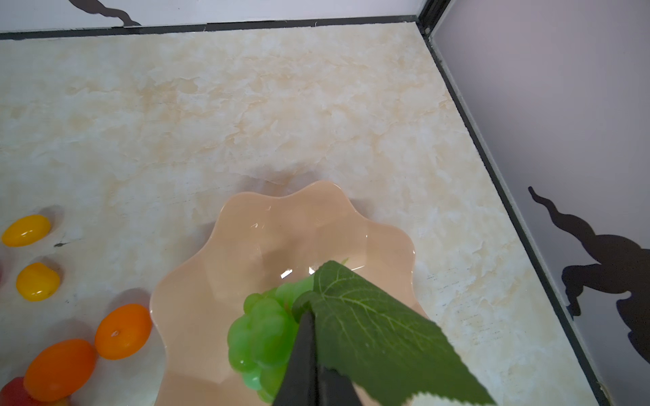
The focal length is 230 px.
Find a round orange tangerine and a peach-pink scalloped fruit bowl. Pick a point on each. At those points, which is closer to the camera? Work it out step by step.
Round orange tangerine: pixel (125, 327), depth: about 21.4 cm
Peach-pink scalloped fruit bowl: pixel (274, 235), depth: about 25.4 cm
Comparison: 21.4 < 25.4
Closer to the camera: round orange tangerine
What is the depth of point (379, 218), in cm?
31.5
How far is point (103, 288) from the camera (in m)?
0.245
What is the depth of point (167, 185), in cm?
29.1
